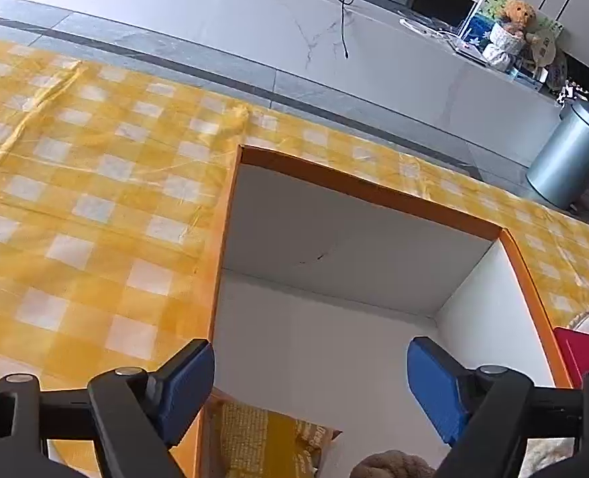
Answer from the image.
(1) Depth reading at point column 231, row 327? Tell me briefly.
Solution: Around 35.0 cm.
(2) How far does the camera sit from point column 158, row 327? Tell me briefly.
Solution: 33.0 cm, roughly.
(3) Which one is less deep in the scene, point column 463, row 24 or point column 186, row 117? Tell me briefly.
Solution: It looks like point column 186, row 117 is nearer.
